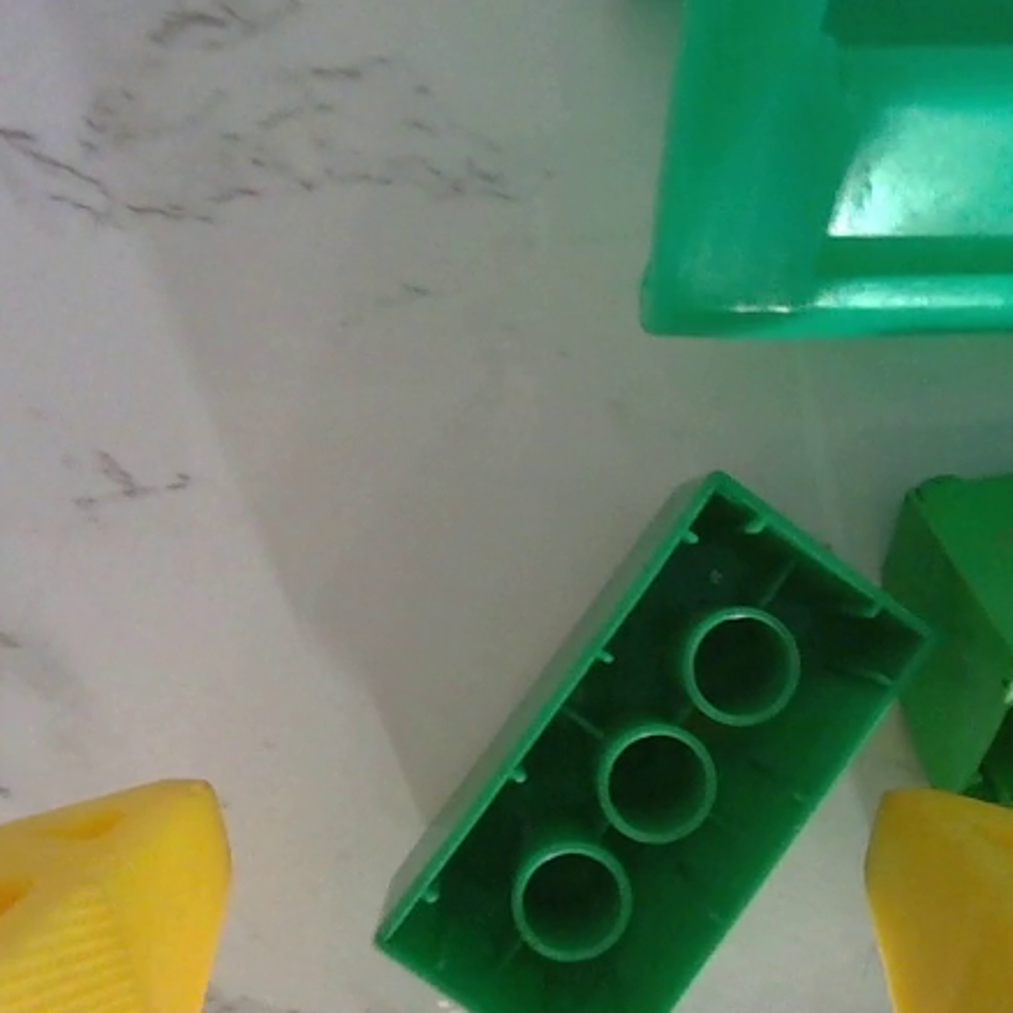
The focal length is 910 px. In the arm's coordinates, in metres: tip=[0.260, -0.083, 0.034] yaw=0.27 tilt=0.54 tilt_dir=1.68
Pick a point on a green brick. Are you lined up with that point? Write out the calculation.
Green brick: at (595, 856)
Spot straight below the gripper: (541, 813)
Error right in the image ≈ 0.005 m
Error up in the image ≈ -0.004 m
Image right, in the arm's axes = (cos(yaw), sin(yaw)) = (cos(0.27), sin(0.27)) = (0.964, 0.267)
Image up, in the arm's axes = (-sin(yaw), cos(yaw)) = (-0.267, 0.964)
Move = error right · image right + error up · image up = 0.005 · (0.964, 0.267) + (-0.004) · (-0.267, 0.964) = (0.006, -0.003) m
Goal = tip + move = (0.260, -0.083) + (0.006, -0.003) = (0.266, -0.086) m
Distance to move = √(0.006² + (-0.003)²) = 0.007 m
Lined up (within 0.02 m)? 0.007 < 0.02, so yes
